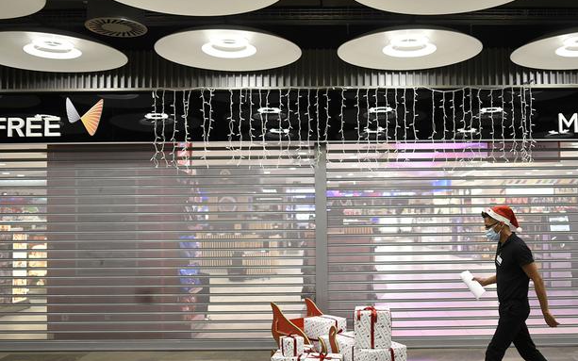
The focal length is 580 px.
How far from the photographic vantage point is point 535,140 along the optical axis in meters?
6.82

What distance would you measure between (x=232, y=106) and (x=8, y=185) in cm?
295

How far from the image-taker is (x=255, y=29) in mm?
4560

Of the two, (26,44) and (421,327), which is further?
(421,327)

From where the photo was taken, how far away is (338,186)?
7.10 metres

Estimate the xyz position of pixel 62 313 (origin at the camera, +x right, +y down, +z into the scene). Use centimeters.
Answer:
(-273, 161, 726)

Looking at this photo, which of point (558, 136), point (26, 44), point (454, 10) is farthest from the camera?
point (558, 136)

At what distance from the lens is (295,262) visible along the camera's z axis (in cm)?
707

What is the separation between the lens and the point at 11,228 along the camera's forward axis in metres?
7.42

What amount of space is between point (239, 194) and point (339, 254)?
142 centimetres

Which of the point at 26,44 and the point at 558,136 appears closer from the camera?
the point at 26,44

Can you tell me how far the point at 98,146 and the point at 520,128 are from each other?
5.14m

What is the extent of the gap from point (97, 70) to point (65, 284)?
287 centimetres

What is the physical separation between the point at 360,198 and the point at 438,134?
1223 mm

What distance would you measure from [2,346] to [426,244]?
5.27 metres

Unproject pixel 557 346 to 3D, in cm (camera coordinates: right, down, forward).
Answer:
(321, 199, 667)

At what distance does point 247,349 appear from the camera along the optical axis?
22.9 feet

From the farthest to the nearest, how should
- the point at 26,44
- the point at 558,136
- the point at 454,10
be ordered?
1. the point at 558,136
2. the point at 26,44
3. the point at 454,10

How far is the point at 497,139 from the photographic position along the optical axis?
6.78 metres

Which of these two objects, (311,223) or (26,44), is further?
(311,223)

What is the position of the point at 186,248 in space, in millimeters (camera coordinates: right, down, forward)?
(-1239, 827, 7176)

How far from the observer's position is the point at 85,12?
6550 millimetres

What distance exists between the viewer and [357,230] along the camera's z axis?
23.1 ft
